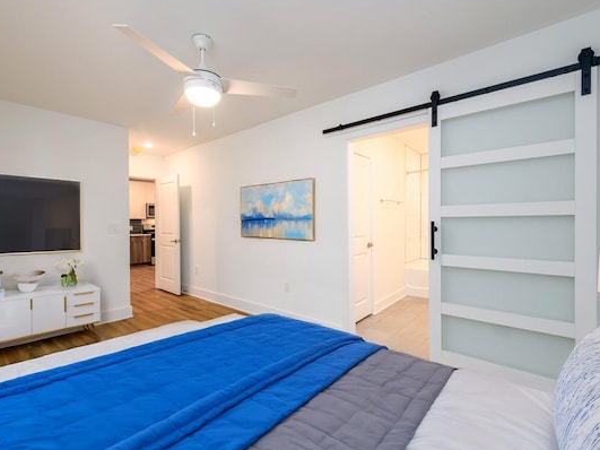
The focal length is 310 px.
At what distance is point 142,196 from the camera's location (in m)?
9.14

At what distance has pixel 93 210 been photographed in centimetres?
379

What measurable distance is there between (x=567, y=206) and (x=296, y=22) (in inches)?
87.8

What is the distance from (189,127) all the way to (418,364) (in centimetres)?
391

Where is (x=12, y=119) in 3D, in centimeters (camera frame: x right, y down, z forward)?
(-319, -117, 318)

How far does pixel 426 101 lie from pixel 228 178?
288 cm

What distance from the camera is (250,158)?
432cm

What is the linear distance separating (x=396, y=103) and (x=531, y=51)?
1005 millimetres

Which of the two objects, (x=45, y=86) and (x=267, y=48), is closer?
(x=267, y=48)

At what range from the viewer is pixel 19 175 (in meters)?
3.23

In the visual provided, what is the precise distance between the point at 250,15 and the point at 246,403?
2.23 m

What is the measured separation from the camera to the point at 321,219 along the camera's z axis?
3608 millimetres

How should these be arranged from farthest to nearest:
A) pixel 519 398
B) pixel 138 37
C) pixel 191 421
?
1. pixel 138 37
2. pixel 519 398
3. pixel 191 421

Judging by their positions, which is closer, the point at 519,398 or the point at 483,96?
the point at 519,398

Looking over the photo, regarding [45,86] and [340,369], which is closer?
[340,369]

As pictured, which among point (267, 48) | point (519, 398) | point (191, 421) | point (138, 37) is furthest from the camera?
point (267, 48)

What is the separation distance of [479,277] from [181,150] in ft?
16.0

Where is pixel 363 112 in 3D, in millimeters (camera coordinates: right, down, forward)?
(636, -1159, 3226)

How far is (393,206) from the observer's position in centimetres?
509

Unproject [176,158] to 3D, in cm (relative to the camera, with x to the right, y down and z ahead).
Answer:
(-229, -122, 551)

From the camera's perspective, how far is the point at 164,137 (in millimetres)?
4579

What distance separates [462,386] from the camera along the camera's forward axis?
1.31 metres

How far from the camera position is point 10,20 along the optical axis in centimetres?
191
